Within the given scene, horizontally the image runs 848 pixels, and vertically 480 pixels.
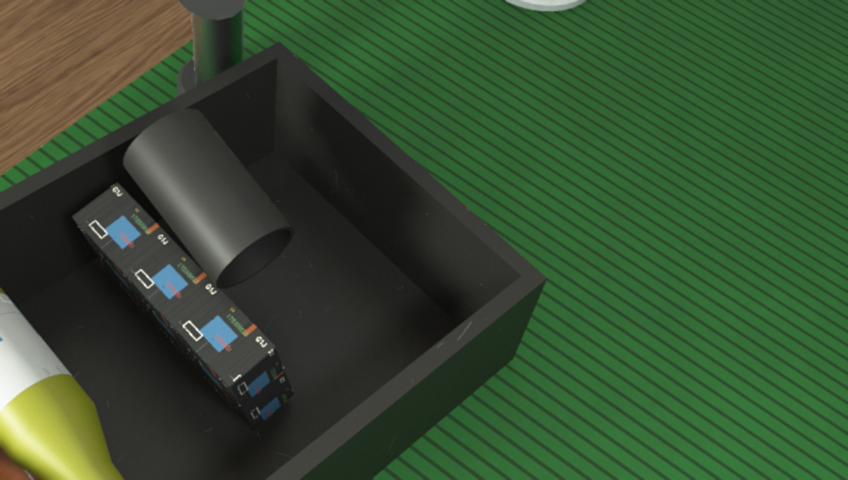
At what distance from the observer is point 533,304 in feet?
2.59

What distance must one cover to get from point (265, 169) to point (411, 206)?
175 millimetres

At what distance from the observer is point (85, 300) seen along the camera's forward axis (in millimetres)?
836

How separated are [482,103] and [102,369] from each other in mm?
439

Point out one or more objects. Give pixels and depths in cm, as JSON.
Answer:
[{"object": "mug", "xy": [207, 197], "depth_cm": 71.0}]

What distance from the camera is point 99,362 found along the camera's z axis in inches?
31.74

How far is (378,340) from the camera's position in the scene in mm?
851

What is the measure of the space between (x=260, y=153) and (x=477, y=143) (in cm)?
20.4

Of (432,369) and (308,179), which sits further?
(308,179)

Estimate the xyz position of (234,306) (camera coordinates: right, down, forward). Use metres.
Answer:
(-0.131, 0.046, 0.729)

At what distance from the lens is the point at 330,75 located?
3.341 feet

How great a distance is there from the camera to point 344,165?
869 millimetres

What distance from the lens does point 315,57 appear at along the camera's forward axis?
103.0cm

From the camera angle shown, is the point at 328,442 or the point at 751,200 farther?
the point at 751,200

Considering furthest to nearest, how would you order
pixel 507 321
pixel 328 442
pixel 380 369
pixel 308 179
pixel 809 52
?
1. pixel 809 52
2. pixel 308 179
3. pixel 380 369
4. pixel 507 321
5. pixel 328 442

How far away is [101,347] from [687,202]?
537 millimetres

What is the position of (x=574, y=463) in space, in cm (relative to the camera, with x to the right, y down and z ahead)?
(11.6, 17.2, 81.5)

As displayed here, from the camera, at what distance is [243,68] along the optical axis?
2.770 feet
